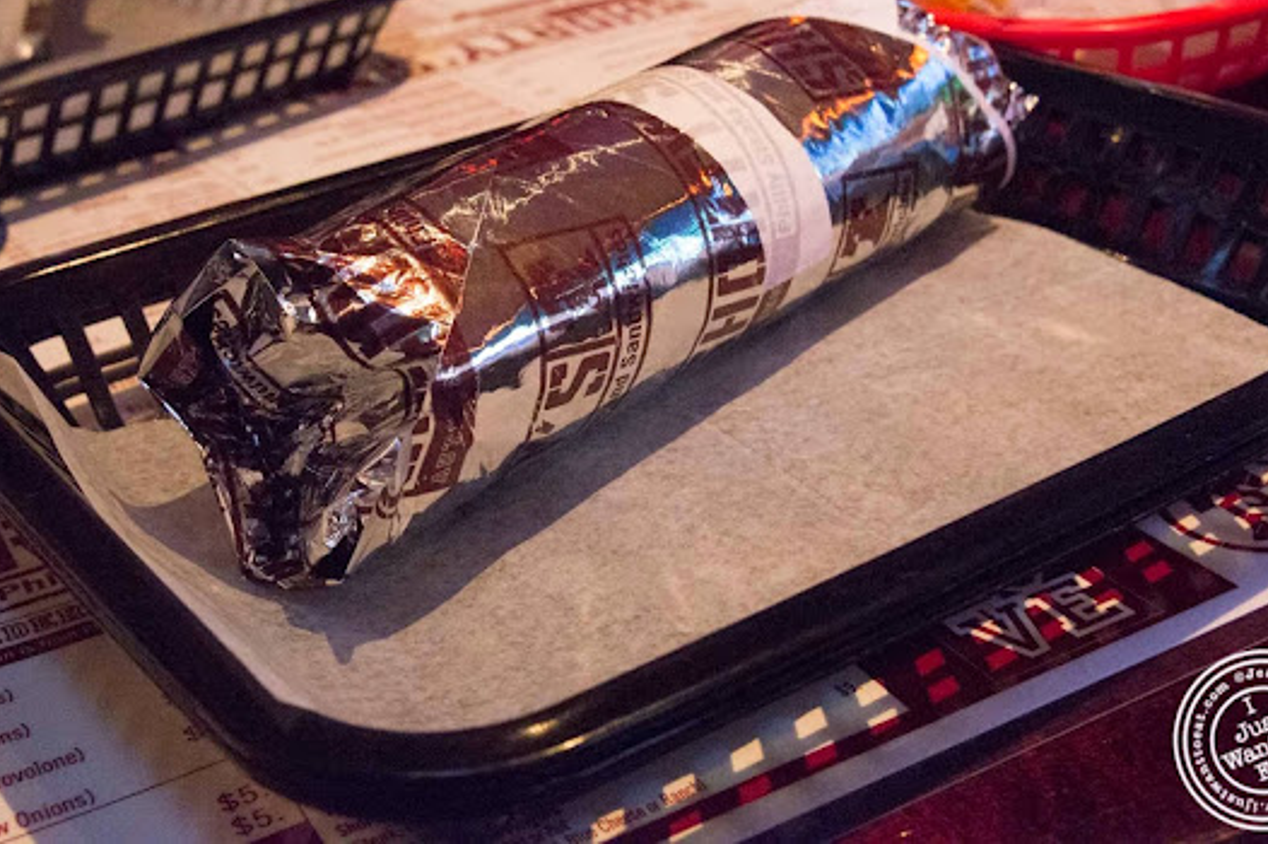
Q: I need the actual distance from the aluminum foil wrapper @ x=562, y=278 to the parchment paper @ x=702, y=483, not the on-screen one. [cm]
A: 6.6 centimetres
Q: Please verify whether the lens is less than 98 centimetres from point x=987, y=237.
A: yes
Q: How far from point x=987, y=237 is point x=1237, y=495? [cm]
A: 14.2 centimetres
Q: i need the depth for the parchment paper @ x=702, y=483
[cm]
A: 51.5 centimetres
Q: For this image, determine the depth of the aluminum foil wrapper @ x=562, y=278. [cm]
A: 49.2 centimetres
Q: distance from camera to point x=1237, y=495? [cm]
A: 49.7 centimetres
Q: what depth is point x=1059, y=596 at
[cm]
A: 47.2 centimetres
